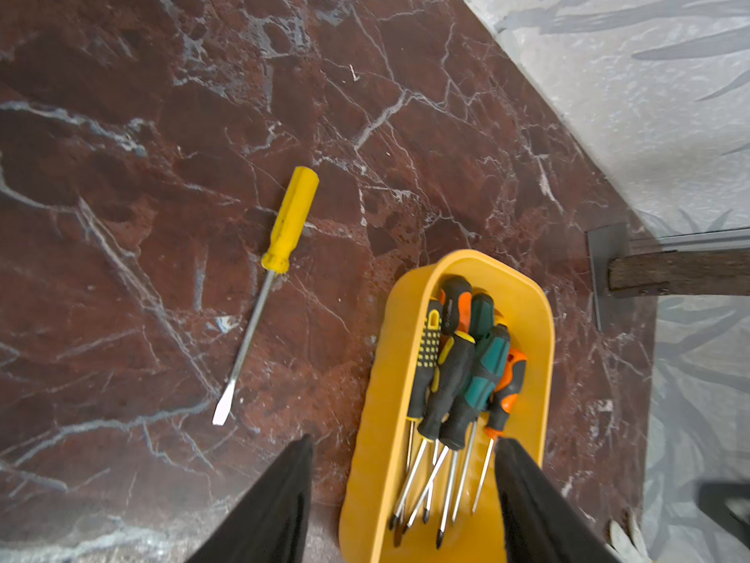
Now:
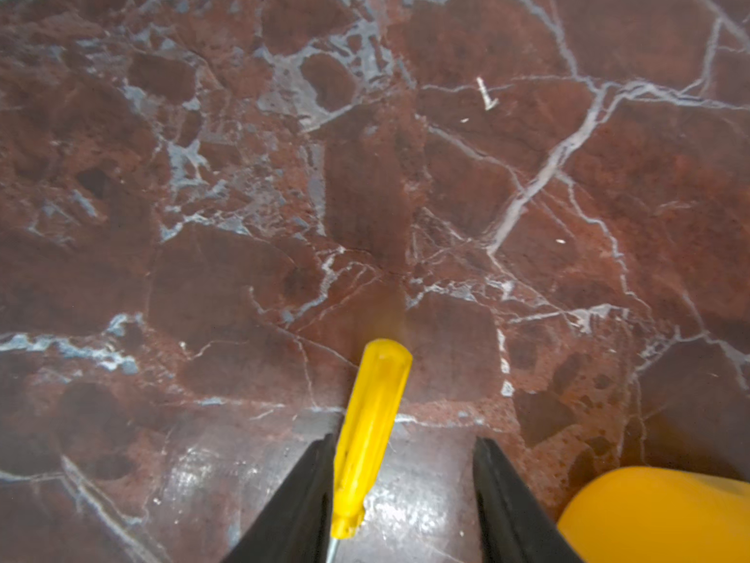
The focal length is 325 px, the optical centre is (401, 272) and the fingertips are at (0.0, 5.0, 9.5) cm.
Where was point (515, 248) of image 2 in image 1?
[367, 150]
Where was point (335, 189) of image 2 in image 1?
[278, 91]
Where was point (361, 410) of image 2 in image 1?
[293, 194]
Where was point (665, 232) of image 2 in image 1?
[433, 164]
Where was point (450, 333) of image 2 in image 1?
[335, 184]
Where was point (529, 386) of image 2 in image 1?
[374, 223]
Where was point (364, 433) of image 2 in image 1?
[294, 208]
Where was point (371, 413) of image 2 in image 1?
[299, 198]
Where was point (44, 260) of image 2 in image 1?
[88, 69]
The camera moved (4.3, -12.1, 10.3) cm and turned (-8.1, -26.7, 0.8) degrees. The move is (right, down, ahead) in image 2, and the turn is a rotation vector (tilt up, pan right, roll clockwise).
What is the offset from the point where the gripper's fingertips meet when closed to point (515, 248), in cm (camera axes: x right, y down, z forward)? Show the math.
In image 1: (367, 150)
Lens distortion: small, but non-square pixels can throw off triangulation
Estimated depth ≈ 13.4 cm
Right of the camera = (x - centre x) · depth / focal length = (515 - 401) · 13.4 / 325 = 4.7 cm
Down from the camera = (y - centre y) · depth / focal length = (248 - 272) · 13.4 / 325 = -1.0 cm
From the fingertips = (right, down, depth) - fingertips = (4.7, -1.0, 13.4) - (0.0, 5.0, 9.5) = (4.7, -6.0, 3.9) cm
If I closed now, would that point be between the fingertips? no
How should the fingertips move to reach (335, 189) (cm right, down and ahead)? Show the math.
In image 1: (278, 91)
Lens distortion: small, but non-square pixels can throw off triangulation
Estimated depth ≈ 12.1 cm
Right of the camera ≈ -2.4 cm
Down from the camera ≈ -2.9 cm
From the fingertips = (right, down, depth) - fingertips = (-2.4, -2.9, 12.1) - (0.0, 5.0, 9.5) = (-2.4, -7.9, 2.6) cm
If I closed now, would that point be between the fingertips? no
